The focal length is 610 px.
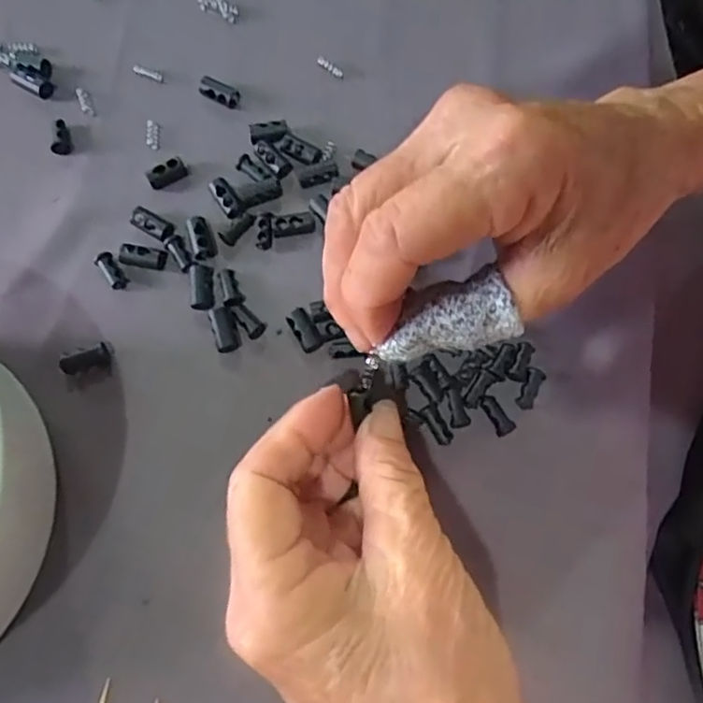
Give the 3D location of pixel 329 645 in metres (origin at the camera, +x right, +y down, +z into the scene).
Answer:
(-0.006, 0.075, 0.155)

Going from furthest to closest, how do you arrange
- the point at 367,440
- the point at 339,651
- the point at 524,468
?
the point at 524,468 → the point at 367,440 → the point at 339,651

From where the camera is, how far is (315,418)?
19.5cm

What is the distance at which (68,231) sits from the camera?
0.901 feet

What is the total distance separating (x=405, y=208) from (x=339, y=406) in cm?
7.1

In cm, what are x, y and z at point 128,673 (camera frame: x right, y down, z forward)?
(-8.1, 11.7, 22.2)

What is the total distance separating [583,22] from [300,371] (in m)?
0.234

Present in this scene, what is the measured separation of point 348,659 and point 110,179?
0.230m

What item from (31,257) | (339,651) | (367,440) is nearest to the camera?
(339,651)

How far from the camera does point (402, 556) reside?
168mm

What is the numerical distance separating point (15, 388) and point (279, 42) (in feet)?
0.673

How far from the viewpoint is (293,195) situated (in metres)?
0.284

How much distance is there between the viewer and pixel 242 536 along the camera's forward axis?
167 millimetres

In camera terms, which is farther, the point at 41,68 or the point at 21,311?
the point at 41,68

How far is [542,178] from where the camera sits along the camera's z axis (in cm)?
15.8

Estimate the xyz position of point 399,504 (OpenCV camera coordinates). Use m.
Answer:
(0.014, 0.045, 0.181)

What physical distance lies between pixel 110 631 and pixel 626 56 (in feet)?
1.166

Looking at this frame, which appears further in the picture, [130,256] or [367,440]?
[130,256]

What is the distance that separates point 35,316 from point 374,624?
0.640 ft

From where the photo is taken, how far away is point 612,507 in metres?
0.237

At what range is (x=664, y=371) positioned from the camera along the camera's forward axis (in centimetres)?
32.1

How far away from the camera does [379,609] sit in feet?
0.534

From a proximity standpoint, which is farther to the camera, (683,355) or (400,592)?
(683,355)
